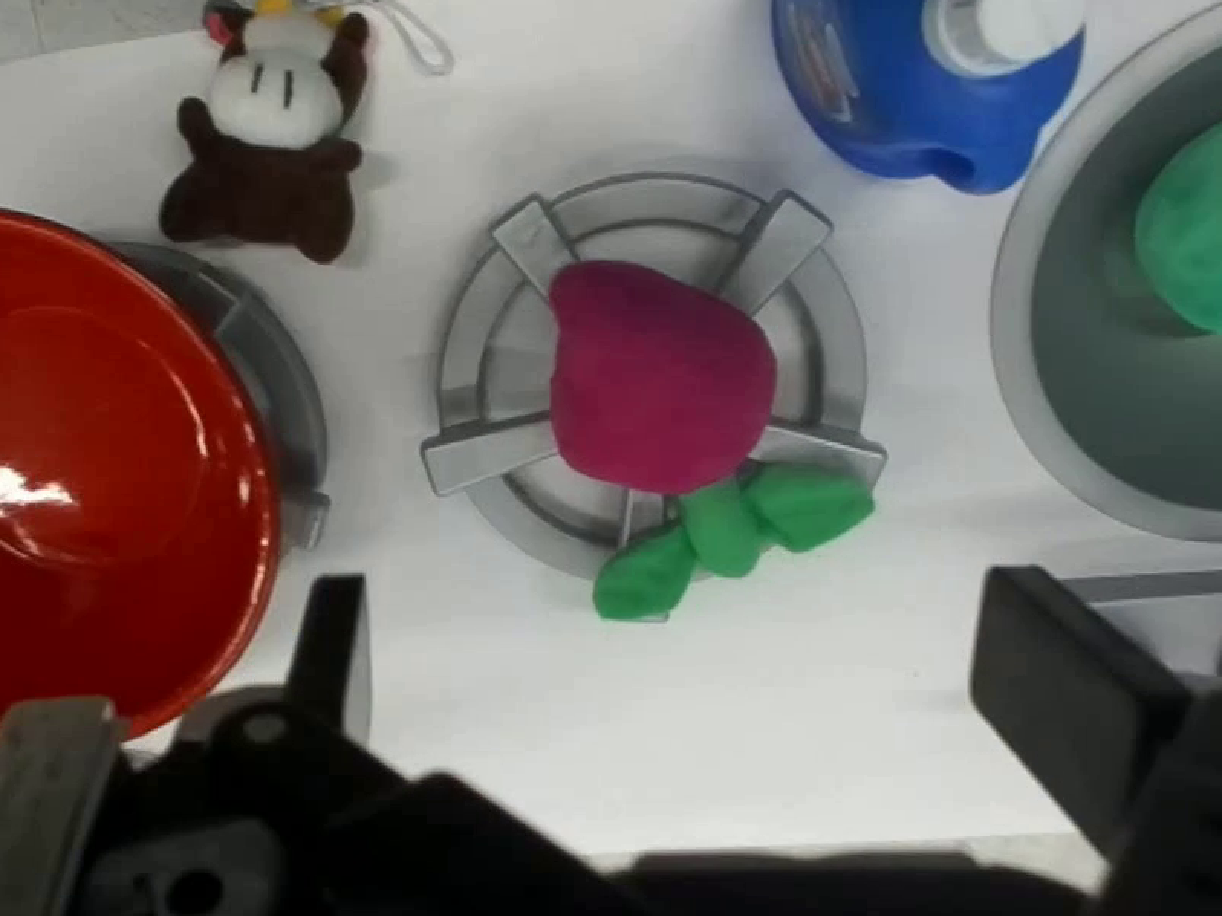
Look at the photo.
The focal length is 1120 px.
- I need the width of the pink toy @ 663,381.
- Approximately 60 mm
